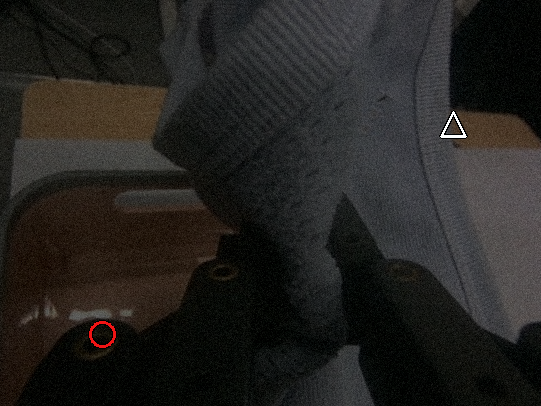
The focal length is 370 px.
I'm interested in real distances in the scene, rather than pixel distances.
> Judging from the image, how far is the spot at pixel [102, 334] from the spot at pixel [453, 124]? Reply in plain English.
I'd say 25.3 inches.
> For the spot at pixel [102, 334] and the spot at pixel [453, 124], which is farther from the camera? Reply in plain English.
The more distant is the spot at pixel [453, 124].
